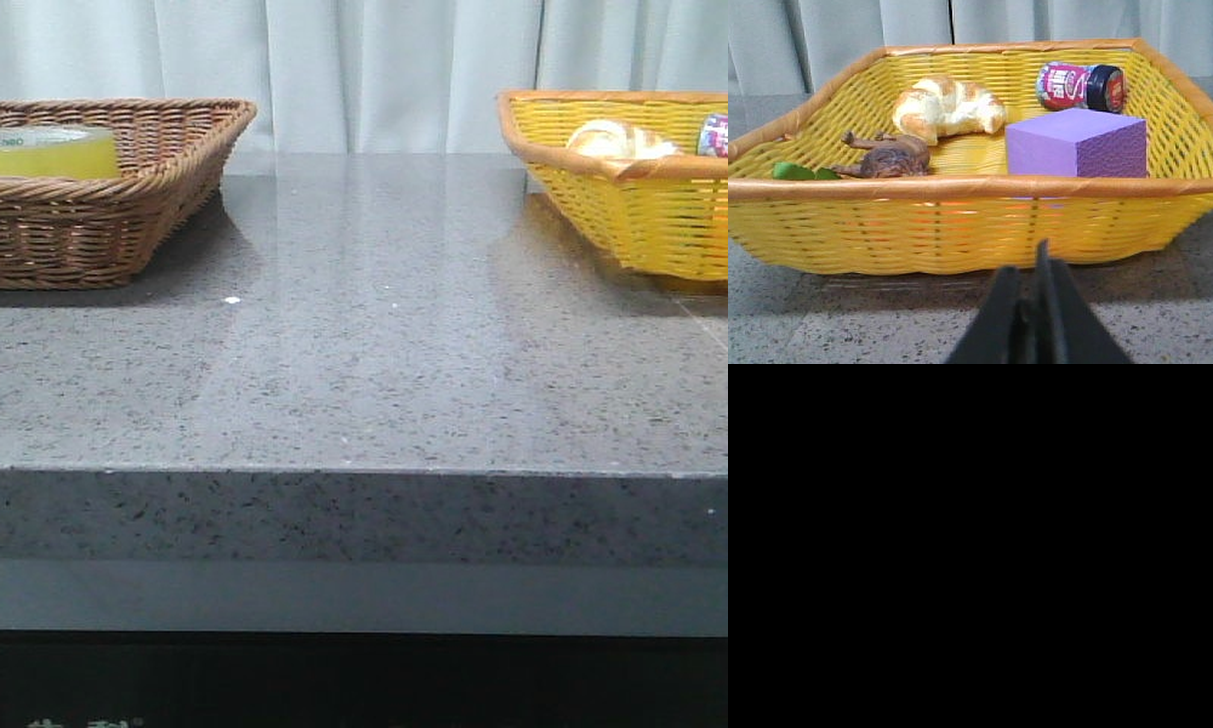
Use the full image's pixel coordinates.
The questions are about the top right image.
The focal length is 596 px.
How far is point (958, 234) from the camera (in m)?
0.29
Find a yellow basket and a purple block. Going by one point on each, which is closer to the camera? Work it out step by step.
Yellow basket: pixel (966, 215), depth ~ 27.9 cm
Purple block: pixel (1076, 144), depth ~ 30.7 cm
Compare the depths: 27.9 < 30.7
Closer: yellow basket
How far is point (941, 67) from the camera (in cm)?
62.3
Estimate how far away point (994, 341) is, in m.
0.08
